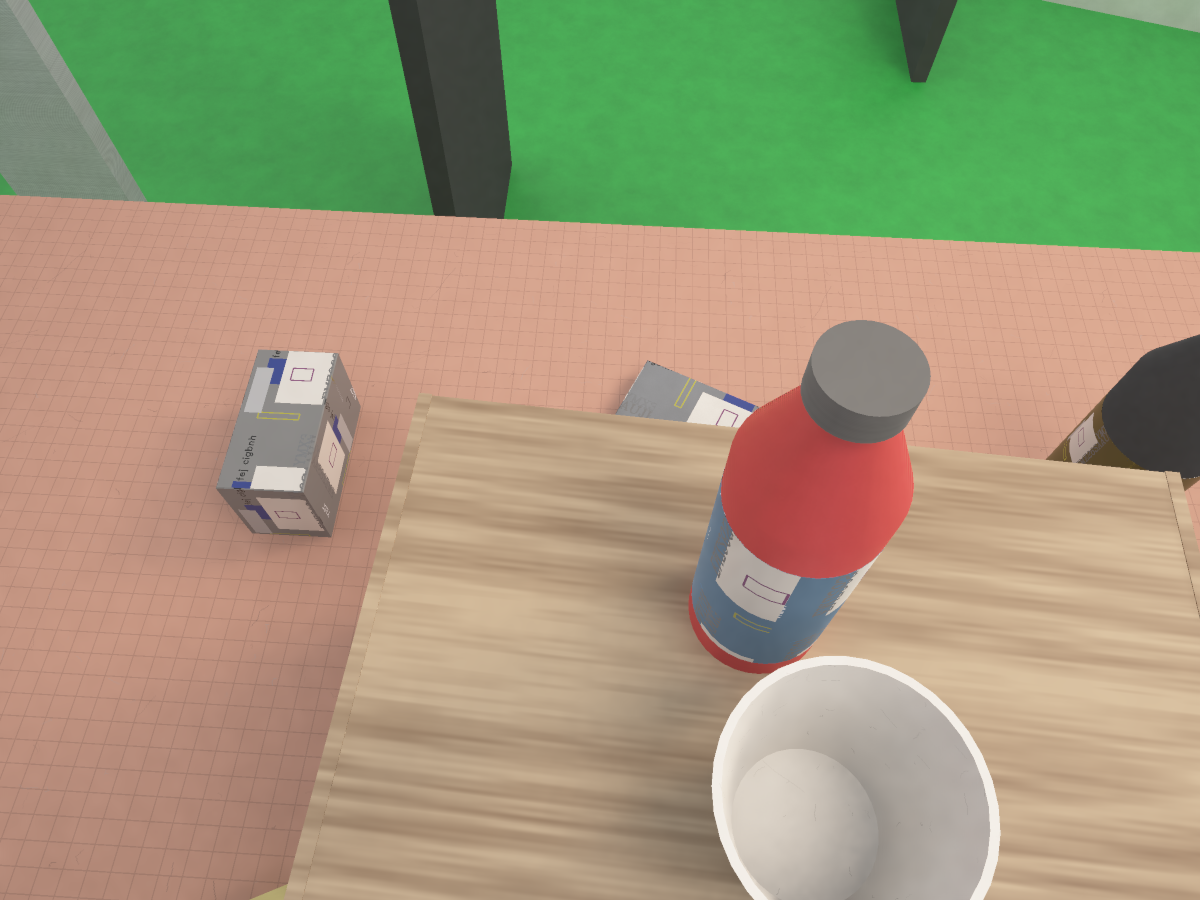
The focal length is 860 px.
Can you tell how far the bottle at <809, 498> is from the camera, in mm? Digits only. 242
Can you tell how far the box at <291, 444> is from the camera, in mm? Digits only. 626
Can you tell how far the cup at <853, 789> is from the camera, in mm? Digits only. 335
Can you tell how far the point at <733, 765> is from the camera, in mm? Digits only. 303
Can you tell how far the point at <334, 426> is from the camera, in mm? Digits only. 668
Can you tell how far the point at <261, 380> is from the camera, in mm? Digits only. 654
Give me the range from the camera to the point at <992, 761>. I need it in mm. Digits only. 345
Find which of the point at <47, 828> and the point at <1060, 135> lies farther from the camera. point at <1060, 135>
